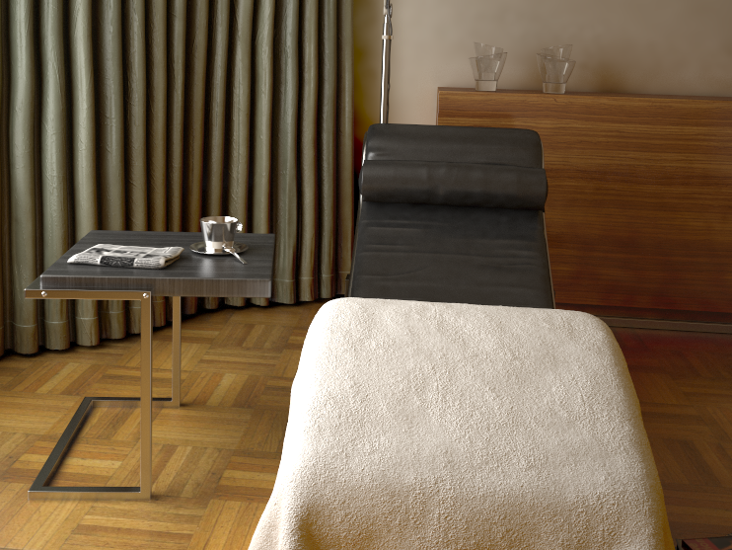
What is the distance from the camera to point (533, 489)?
1.44m

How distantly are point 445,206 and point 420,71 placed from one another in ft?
3.93

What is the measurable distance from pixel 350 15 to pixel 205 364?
153cm

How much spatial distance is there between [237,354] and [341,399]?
1.49 m

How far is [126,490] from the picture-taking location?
2063 mm

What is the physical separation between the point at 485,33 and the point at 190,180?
142 centimetres

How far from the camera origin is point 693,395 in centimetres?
284

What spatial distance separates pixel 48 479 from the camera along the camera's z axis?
2.12m

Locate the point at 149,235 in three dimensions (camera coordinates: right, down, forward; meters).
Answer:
(-0.59, -0.11, 2.38)

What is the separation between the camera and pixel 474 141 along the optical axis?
9.15 feet

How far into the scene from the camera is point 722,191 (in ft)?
10.9

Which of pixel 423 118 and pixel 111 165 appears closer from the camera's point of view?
pixel 111 165

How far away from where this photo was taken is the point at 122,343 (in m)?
3.08

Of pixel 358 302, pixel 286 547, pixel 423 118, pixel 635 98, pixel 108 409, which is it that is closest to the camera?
pixel 286 547

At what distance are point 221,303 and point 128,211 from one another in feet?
2.27

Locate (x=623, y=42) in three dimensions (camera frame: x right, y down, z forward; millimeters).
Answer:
(1093, -979, 3637)

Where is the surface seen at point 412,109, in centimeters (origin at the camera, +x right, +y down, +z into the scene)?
(21, -72, 377)

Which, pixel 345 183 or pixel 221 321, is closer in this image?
pixel 221 321

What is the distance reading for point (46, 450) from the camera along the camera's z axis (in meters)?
2.28

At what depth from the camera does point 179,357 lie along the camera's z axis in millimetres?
2535

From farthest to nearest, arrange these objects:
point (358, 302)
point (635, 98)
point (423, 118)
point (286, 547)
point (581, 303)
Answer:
point (423, 118), point (581, 303), point (635, 98), point (358, 302), point (286, 547)

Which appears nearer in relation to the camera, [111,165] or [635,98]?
[111,165]

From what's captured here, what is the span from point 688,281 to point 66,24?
2469 millimetres
